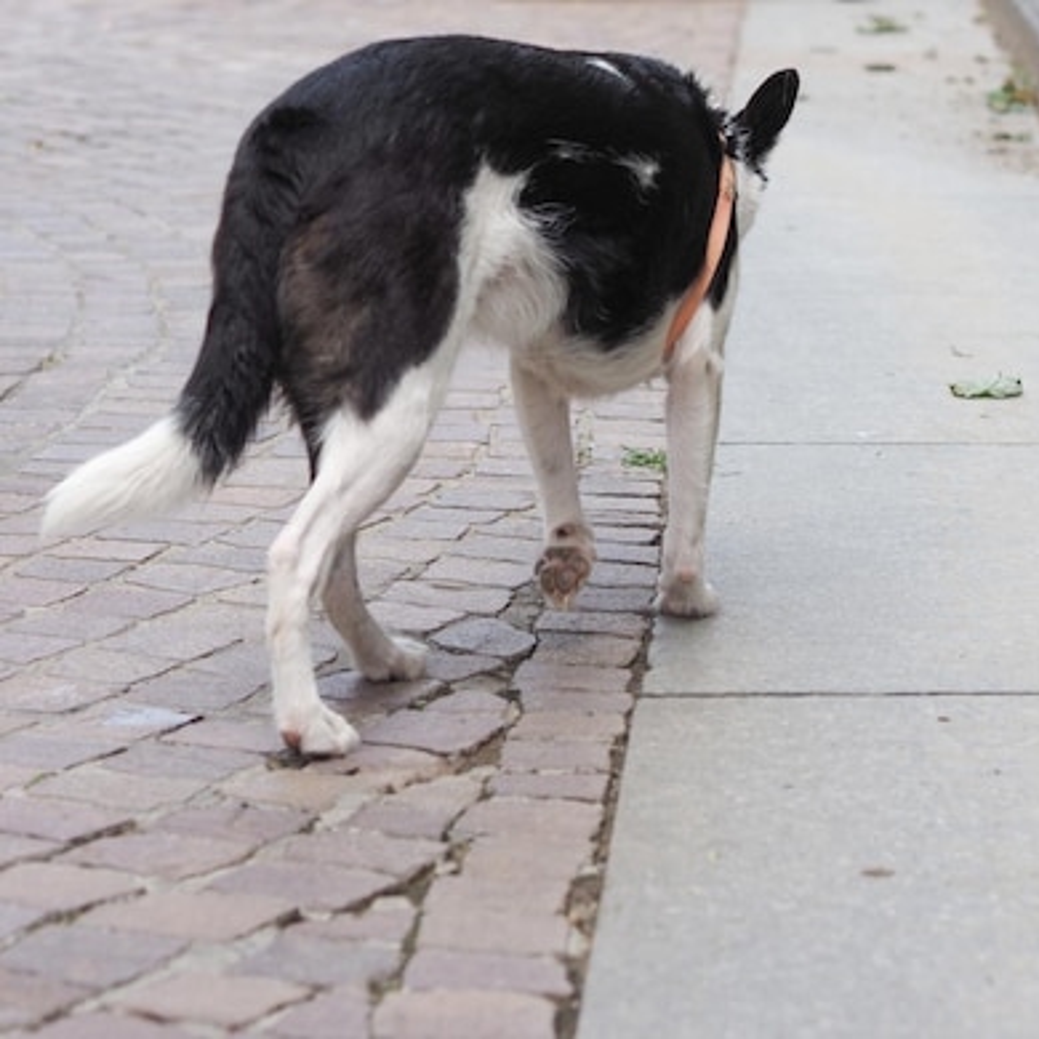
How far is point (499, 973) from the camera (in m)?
3.10
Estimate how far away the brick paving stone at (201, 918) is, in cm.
323.6
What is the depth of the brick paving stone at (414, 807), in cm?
364.2
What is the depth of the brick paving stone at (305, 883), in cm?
334.8
